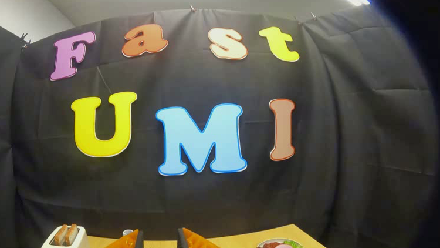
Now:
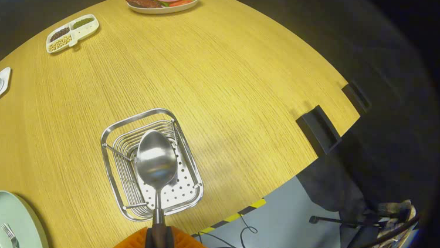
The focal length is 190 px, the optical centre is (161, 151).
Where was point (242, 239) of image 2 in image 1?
out of view
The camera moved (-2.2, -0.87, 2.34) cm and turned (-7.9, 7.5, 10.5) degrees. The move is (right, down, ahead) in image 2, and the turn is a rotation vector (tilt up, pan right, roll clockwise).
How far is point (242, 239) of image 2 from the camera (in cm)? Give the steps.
In image 1: out of view, so can't triangulate
Estimated depth ~ 92.6 cm
